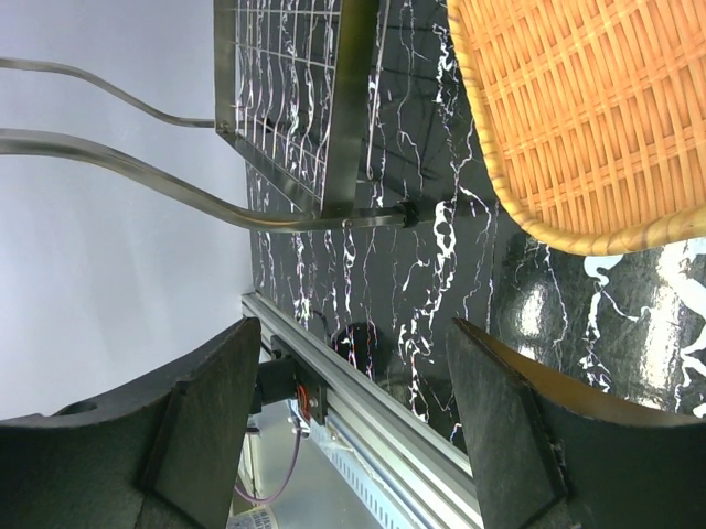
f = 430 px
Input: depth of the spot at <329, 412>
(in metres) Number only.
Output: 0.582
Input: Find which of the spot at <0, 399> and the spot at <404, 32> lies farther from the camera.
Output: spot at <0, 399>
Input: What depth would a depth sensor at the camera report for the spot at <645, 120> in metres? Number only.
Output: 0.171
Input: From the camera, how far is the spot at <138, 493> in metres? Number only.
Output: 0.067
